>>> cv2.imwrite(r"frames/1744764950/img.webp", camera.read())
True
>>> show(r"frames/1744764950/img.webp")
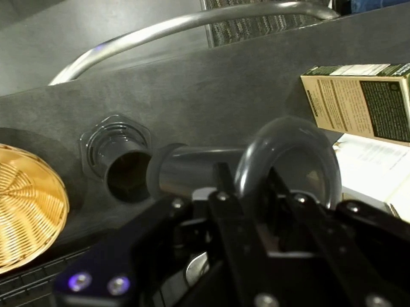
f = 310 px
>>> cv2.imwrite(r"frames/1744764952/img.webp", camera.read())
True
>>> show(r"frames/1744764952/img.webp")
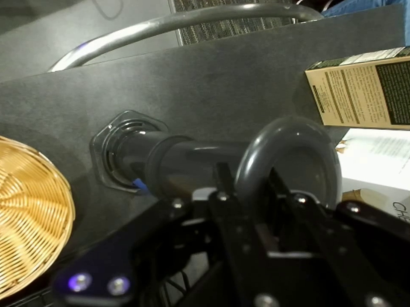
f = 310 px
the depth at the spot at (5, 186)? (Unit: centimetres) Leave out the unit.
30.6
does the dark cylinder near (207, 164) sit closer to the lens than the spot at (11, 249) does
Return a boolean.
True
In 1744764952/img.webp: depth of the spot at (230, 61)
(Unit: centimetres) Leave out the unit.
43.8
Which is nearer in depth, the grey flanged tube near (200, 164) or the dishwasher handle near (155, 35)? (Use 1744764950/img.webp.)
grey flanged tube
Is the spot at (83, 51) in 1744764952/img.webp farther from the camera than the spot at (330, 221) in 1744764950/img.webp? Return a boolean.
True
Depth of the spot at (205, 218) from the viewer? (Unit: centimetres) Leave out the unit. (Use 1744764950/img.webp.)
12.1
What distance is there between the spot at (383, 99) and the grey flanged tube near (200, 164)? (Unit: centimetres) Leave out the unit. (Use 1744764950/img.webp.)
31.9
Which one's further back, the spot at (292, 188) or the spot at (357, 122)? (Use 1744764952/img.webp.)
spot at (357, 122)
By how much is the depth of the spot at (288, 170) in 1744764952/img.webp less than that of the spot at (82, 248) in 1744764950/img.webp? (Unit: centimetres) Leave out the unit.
22.0
